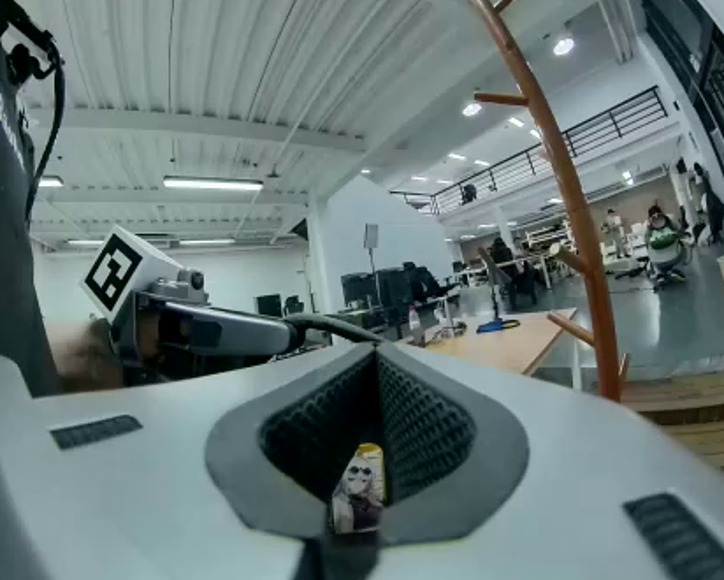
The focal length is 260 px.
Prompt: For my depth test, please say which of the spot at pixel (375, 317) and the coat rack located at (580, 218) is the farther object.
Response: The spot at pixel (375, 317)

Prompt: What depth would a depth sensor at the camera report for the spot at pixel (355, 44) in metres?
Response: 1.42 m

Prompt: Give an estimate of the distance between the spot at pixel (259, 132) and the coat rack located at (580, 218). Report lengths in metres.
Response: 2.75 m

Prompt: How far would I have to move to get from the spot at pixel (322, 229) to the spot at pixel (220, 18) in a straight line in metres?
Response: 3.30 m

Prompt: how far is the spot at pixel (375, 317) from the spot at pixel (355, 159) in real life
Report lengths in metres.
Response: 2.11 m

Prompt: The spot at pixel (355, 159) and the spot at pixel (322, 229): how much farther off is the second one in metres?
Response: 1.18 m

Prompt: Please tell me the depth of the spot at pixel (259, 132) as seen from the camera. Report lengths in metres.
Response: 2.22 m

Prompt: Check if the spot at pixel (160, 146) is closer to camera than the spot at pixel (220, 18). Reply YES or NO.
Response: NO

